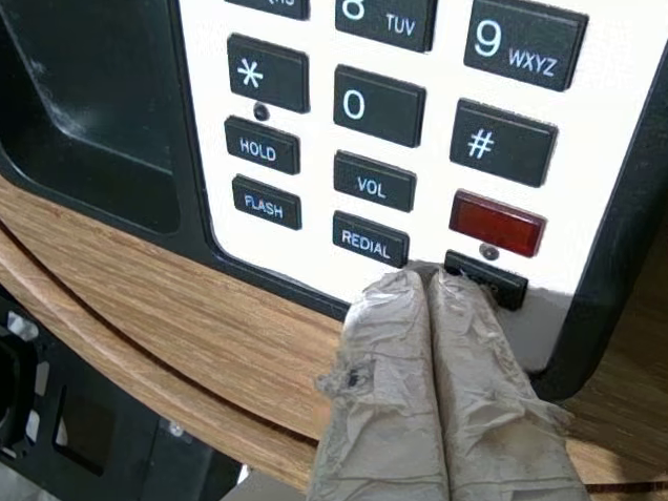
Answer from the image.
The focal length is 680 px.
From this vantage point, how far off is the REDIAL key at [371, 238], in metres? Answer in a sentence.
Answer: The REDIAL key at [371, 238] sits about 0.125 metres away.
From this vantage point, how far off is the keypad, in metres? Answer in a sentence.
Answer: The keypad sits about 0.105 metres away.
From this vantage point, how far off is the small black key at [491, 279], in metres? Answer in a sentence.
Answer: The small black key at [491, 279] sits about 0.119 metres away.
